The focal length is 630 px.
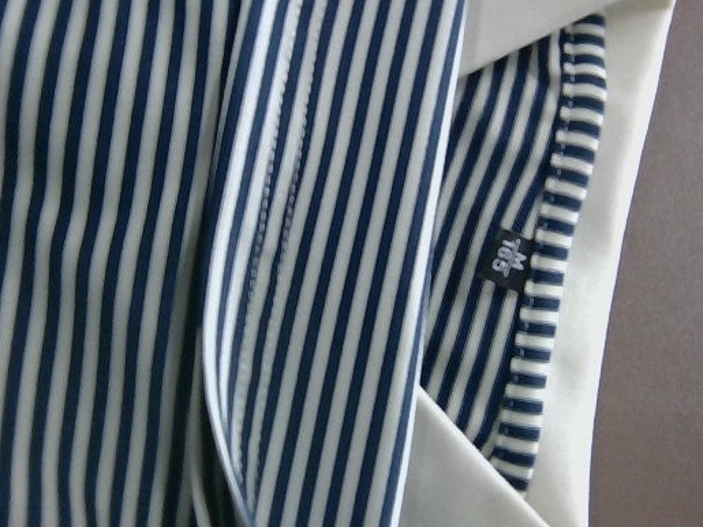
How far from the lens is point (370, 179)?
0.473 ft

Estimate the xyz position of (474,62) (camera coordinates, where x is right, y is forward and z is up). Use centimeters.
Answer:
(3.2, 16.2, 5.2)

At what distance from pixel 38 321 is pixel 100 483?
0.127ft

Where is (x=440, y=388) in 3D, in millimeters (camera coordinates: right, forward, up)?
(23, 164, -32)

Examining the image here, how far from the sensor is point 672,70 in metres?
0.190

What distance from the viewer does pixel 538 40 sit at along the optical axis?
0.169 m

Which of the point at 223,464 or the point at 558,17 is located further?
the point at 558,17

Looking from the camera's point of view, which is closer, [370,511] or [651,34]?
[370,511]

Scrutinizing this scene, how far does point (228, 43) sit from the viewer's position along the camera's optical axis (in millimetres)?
143

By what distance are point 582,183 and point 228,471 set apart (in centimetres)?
11.3

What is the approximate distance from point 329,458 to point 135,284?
5.8 cm

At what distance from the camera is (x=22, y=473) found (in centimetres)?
13.5

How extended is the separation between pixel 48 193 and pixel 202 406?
5.8 cm

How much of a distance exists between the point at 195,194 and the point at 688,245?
145 mm

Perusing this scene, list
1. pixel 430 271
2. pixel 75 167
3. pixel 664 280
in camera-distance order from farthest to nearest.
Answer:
pixel 664 280 → pixel 430 271 → pixel 75 167

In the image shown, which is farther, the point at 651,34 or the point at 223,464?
the point at 651,34

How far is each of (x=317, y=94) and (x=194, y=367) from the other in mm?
69

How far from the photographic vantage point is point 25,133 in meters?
0.134

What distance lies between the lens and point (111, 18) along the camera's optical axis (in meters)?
0.139

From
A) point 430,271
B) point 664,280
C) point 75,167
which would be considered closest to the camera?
point 75,167

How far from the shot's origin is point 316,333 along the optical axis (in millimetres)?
144

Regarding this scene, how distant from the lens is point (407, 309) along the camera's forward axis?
0.473 ft

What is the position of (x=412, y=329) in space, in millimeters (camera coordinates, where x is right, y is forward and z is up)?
(14, 144, -15)
